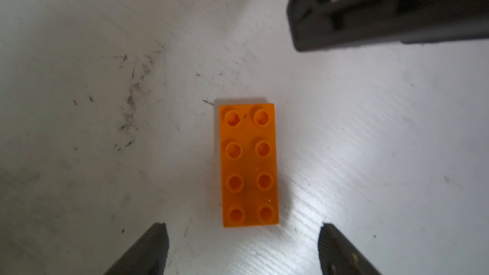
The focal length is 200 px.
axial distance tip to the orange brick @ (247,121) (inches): 1.3
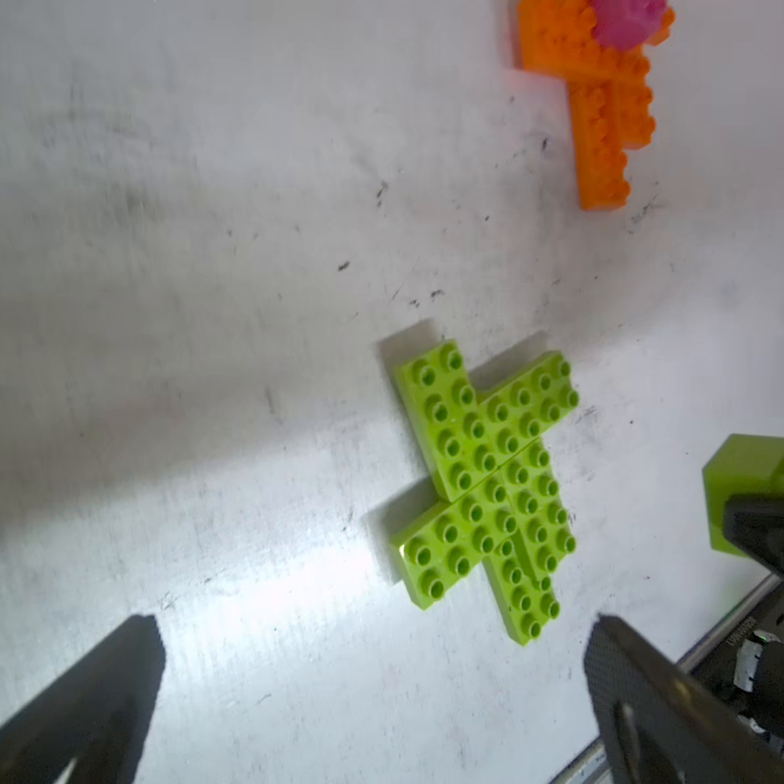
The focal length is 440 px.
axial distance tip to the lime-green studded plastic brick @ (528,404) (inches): 5.0
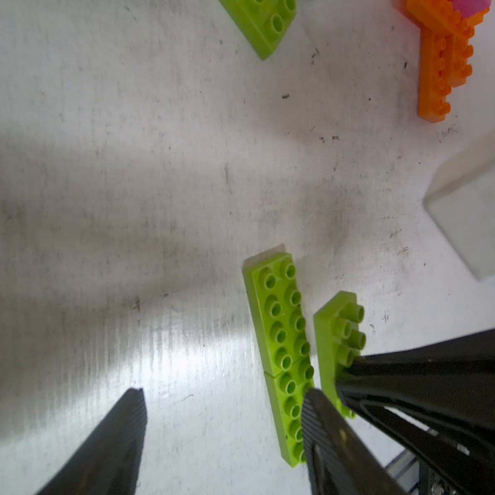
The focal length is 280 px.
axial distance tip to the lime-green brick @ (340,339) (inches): 2.2
